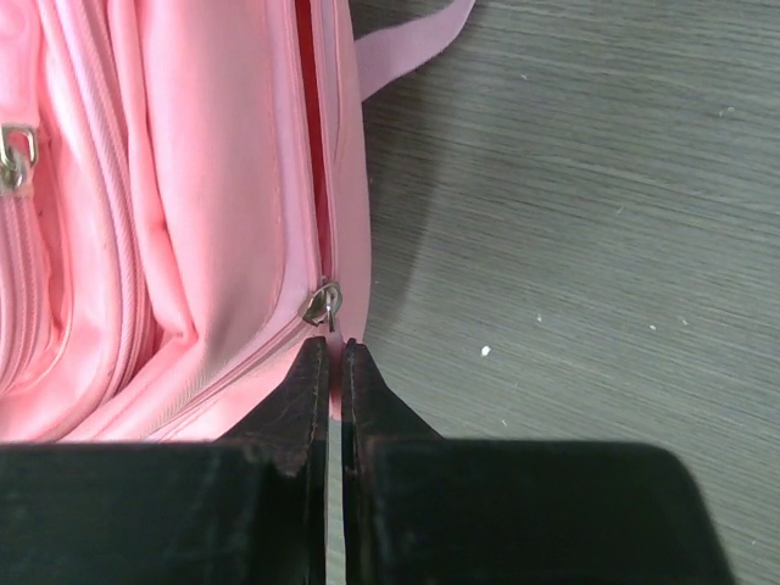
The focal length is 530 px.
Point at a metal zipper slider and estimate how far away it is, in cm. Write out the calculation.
Pixel: (323, 304)
Opposite edges: (317, 326), (332, 282)
Size in the image = sqrt((332 - 317)^2 + (326 - 282)^2) = 46 px
True size ≈ 1.2 cm
Depth = focal length * true size / size in the image = 530 * 1.2 / 46 = 13.8 cm
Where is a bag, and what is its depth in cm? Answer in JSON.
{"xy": [196, 183], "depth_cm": 12.5}
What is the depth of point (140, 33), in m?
0.121
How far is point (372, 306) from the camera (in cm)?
26.6
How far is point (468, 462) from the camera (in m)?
0.034
